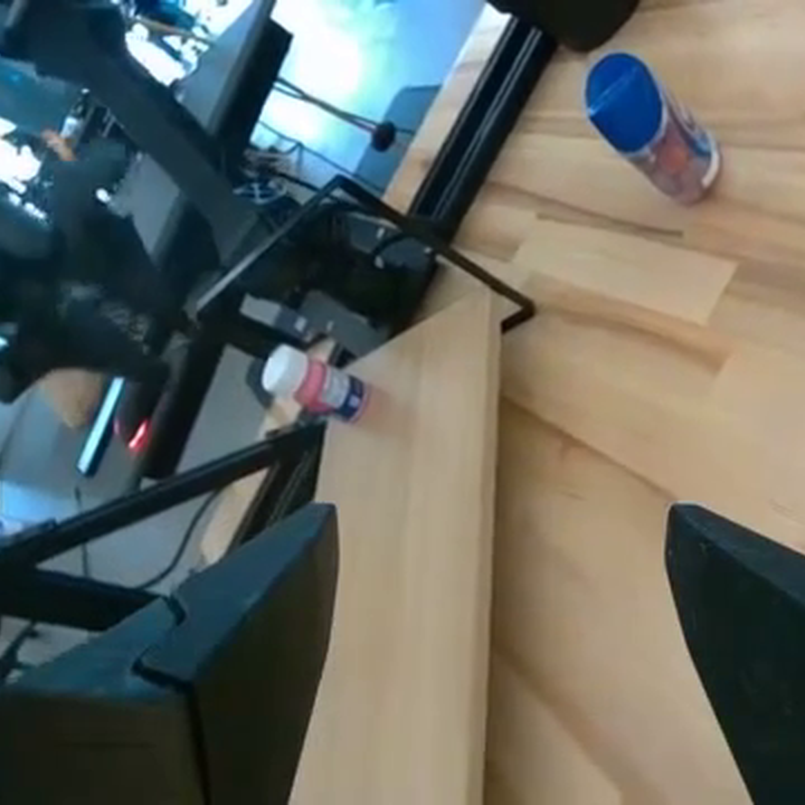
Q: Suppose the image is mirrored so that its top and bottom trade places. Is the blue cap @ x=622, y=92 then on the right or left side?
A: right
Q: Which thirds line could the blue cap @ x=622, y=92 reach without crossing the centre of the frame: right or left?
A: right
